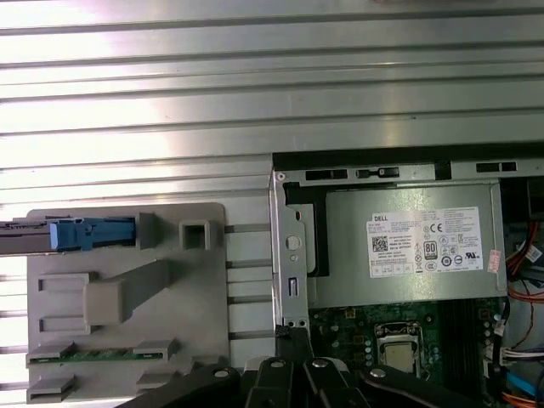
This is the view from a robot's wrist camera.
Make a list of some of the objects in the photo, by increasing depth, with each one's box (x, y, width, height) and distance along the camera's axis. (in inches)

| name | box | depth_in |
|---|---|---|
| blue plastic connector | [49, 218, 86, 34] | 8.8 |
| green motherboard | [310, 298, 190, 86] | 14.0 |

